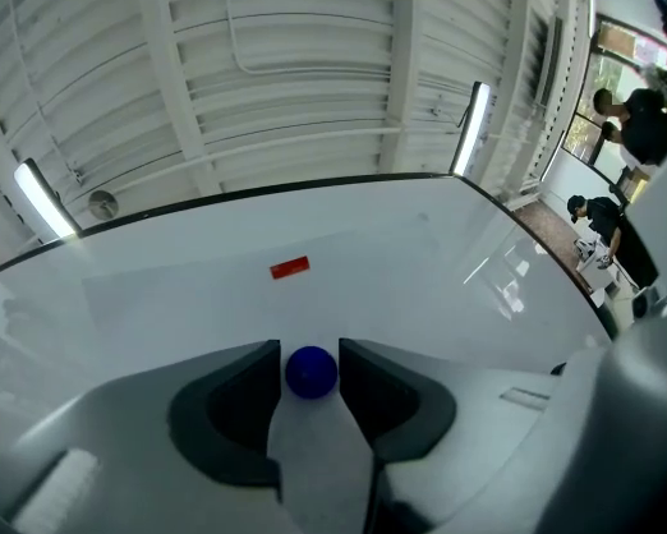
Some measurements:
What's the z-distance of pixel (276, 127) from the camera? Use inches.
The depth is 41.5 inches.
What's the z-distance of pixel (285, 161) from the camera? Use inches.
The depth is 50.7 inches.
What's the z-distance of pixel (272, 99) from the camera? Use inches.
The depth is 35.6 inches.
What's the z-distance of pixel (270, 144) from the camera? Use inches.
The depth is 37.3 inches.
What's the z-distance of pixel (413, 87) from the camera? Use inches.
The depth is 39.2 inches.
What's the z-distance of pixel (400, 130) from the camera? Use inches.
The depth is 47.4 inches.
